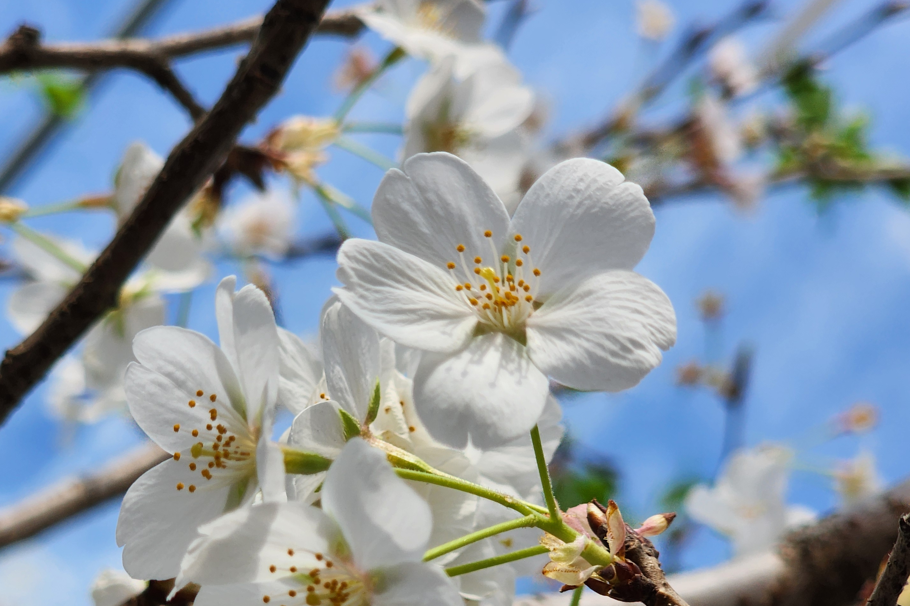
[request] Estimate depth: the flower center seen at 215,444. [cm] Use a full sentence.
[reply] The flower center seen at 215,444 sits 12.9 cm from the camera.
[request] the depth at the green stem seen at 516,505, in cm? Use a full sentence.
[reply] From where the picture was taken, the green stem seen at 516,505 is about 11.9 cm away.
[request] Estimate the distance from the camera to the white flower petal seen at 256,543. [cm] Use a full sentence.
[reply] In camera coordinates, the white flower petal seen at 256,543 has a depth of 10.8 cm.
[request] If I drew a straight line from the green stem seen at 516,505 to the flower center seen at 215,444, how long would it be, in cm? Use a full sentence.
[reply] The vector from the green stem seen at 516,505 to the flower center seen at 215,444 has a length of 3.5 cm.
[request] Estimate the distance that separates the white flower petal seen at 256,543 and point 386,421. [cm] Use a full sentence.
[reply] In the real scene, the white flower petal seen at 256,543 and point 386,421 are separated by 3.2 cm, point to point.
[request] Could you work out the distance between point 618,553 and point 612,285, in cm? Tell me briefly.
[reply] The estimated distance from point 612,285 to point 618,553 is 2.8 cm.
